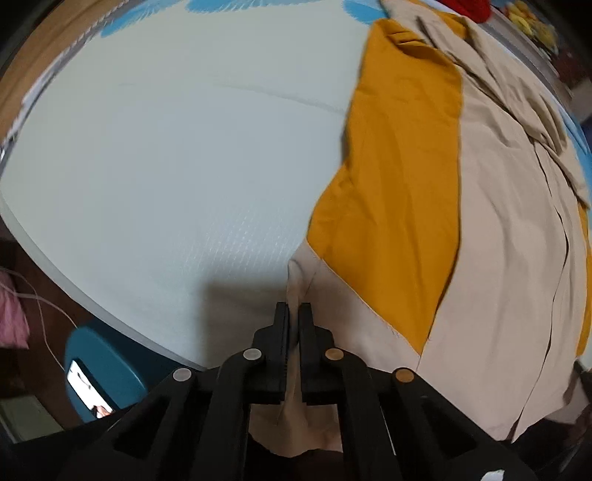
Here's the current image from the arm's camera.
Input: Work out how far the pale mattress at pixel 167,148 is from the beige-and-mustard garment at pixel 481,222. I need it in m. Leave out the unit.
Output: 0.248
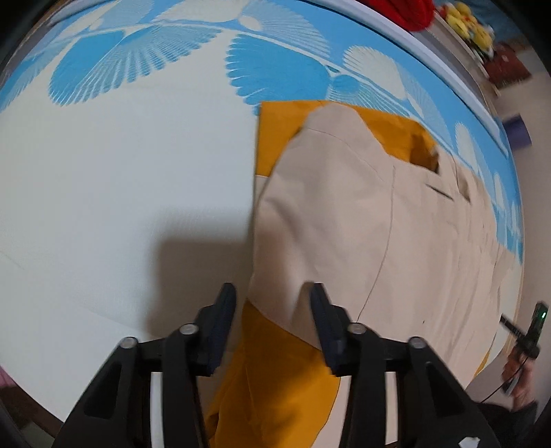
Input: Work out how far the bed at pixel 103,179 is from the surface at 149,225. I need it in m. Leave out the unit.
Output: 0.064
